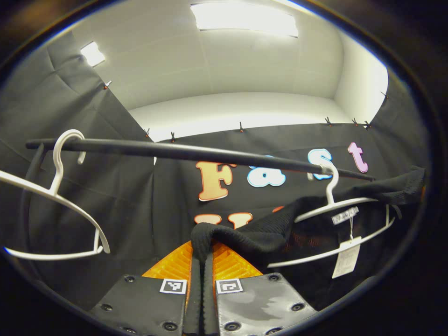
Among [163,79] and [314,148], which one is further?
[163,79]

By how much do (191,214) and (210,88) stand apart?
192.4cm

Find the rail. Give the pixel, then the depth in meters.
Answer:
[193, 152], 0.151 meters

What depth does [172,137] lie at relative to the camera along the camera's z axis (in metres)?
1.11

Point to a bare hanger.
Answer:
(51,192)

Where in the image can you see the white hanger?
(330,195)

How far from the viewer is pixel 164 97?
6.152 feet

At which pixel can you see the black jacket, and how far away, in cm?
[263,236], 15.8 cm

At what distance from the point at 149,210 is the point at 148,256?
1.046 ft

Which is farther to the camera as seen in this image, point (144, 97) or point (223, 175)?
point (144, 97)

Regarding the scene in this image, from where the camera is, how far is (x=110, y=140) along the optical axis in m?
0.12

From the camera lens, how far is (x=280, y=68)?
1.50m

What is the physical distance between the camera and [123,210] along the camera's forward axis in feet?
1.98

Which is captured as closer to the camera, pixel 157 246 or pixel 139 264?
pixel 139 264

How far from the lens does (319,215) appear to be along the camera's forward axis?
186 millimetres

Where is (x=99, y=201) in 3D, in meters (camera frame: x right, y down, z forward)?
(-0.534, 0.165, 0.468)

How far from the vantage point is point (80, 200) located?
36.6 centimetres

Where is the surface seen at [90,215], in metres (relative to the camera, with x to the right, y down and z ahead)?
(-0.534, 0.222, 0.398)

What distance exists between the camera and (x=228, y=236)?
0.431 ft

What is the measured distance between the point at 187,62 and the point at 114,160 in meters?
1.64

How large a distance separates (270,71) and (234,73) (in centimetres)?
51.0
